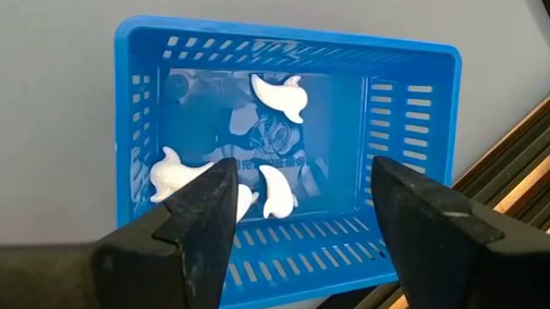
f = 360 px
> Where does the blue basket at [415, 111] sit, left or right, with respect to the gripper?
Right, as far as I can tell.
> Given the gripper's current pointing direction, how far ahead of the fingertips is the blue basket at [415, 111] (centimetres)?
8.3 cm ahead.
